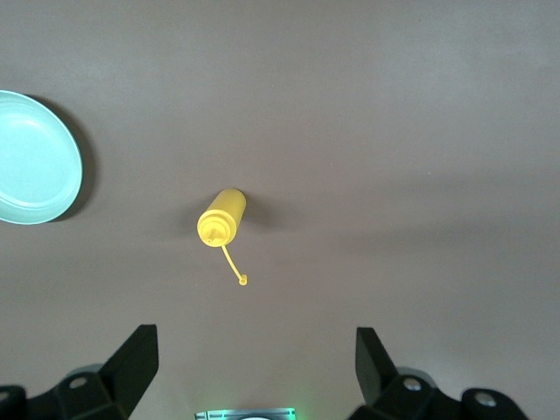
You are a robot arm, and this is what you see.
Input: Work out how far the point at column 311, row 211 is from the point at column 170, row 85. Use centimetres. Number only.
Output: 28.6
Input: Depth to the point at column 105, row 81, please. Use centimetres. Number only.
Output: 49.3
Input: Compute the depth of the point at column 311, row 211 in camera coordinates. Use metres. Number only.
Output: 0.548
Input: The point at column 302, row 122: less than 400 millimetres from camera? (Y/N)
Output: N
